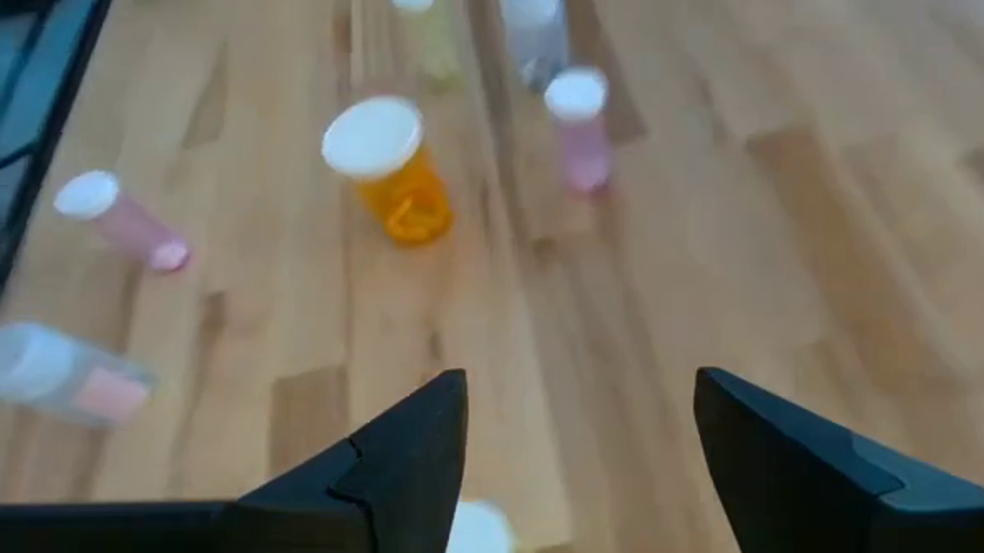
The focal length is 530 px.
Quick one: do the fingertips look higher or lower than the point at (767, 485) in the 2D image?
Higher
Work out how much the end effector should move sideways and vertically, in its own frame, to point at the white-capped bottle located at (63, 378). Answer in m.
Left by 0.218 metres, down by 0.057 metres
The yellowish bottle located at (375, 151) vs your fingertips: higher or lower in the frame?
Higher
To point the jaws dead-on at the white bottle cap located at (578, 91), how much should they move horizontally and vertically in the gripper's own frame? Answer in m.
Right by 0.008 metres, up by 0.060 metres
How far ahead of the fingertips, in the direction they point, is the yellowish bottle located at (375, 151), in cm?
14.9 centimetres
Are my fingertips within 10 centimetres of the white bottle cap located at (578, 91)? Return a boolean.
False
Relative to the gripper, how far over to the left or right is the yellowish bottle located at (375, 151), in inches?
Left by 3.3 inches
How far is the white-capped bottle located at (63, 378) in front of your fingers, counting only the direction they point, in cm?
10.7 centimetres
